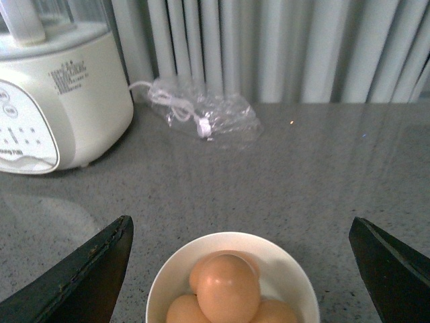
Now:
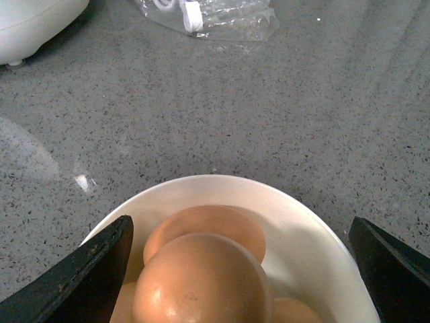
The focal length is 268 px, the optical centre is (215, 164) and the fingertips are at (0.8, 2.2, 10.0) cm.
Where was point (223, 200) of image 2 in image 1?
[233, 247]
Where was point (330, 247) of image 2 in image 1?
[295, 270]
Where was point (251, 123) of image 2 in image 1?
[248, 199]
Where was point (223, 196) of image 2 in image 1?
[233, 244]
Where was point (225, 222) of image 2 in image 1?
[235, 254]
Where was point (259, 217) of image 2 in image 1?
[255, 257]
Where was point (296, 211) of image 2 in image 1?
[276, 250]
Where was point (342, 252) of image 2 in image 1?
[302, 272]
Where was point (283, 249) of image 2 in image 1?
[271, 275]
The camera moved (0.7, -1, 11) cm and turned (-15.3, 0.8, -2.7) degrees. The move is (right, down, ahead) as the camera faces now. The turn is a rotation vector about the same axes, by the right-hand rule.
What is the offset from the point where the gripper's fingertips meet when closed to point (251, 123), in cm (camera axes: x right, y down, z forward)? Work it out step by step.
In image 1: (248, 199)
Lens distortion: small
With the camera's turn undone = (248, 199) rotated by (15.3, -0.8, 2.7) degrees = (244, 128)
Shift in x = 244 - 251 = -7 px, too small to triangulate
Estimated depth ~ 22.0 cm
Right of the camera = (x - centre x) * depth / focal length = (251 - 215) * 22.0 / 268 = 3.0 cm
Down from the camera = (y - centre y) * depth / focal length = (123 - 164) * 22.0 / 268 = -3.4 cm
Offset = (right, down, depth) - fingertips = (3.0, -3.4, 22.0) - (0.8, 2.2, 10.0) = (2.2, -5.6, 12.0) cm
Between the fingers? no
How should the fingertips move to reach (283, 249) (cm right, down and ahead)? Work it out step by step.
In image 1: (271, 275)
Lens distortion: small
With the camera's turn undone = (271, 275) rotated by (15.3, -0.8, 2.7) degrees = (260, 200)
Shift in y = 200 - 249 = -49 px
Pixels from centre = 200 - 164 = 36 px
Depth = (focal length * move down - pixels from centre * move ahead) / shift = (268 * (-1) - 36 * 11) / (-49) = (-268 - 396) / (-49) = -664 / (-49) = 13.6 cm
Right of the camera = (x - centre x) * depth / focal length = (283 - 215) * 13.6 / 268 = 3.5 cm
Down from the camera = (y - centre y) * depth / focal length = (249 - 164) * 13.6 / 268 = 4.3 cm
Offset = (right, down, depth) - fingertips = (3.5, 4.3, 13.6) - (0.8, 2.2, 10.0) = (2.7, 2.1, 3.6) cm
Between the fingers? no
